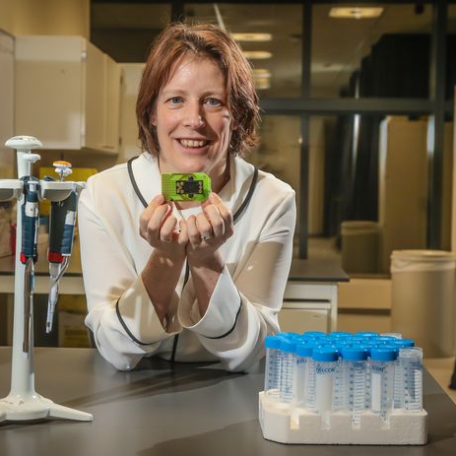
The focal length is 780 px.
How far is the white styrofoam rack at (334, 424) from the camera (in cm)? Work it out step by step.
Opposite edges: (258, 415), (427, 435)
Real size: about 22.0 cm
Size in pixels = sqrt((427 - 258)^2 + (435 - 415)^2) = 170 px
Depth = focal length * real size / size in pixels = 780 * 22.0 / 170 = 100.9 cm
